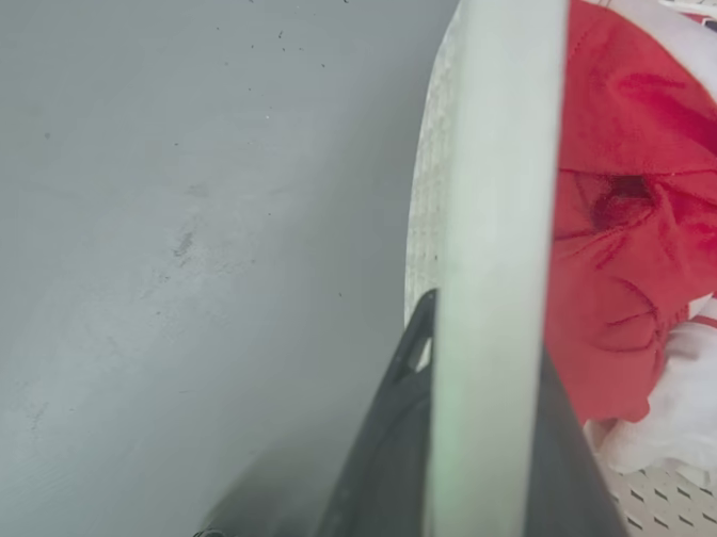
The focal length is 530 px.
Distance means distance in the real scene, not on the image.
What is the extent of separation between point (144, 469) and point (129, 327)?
0.114 metres

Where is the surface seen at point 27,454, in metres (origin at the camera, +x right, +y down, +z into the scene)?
(-0.241, 0.138, 0.442)

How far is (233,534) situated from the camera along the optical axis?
45.8 cm

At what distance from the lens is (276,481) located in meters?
0.460

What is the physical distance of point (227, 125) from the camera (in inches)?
16.35

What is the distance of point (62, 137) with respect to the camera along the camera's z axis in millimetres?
418

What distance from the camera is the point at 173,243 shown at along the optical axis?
1.389ft

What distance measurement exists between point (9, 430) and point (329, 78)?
0.351 m

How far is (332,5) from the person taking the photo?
0.408 metres

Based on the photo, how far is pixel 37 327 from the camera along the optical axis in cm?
42.9

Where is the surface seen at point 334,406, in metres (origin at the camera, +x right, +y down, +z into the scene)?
(-0.019, 0.116, 0.455)

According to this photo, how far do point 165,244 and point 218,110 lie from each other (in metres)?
0.106

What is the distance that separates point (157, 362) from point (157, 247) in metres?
0.087

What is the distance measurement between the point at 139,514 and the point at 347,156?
12.82 inches

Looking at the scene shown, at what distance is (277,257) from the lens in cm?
42.7

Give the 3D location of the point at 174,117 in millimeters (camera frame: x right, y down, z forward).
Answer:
(-130, -109, 415)

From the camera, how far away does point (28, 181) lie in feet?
1.382

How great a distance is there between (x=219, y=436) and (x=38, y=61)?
302 mm
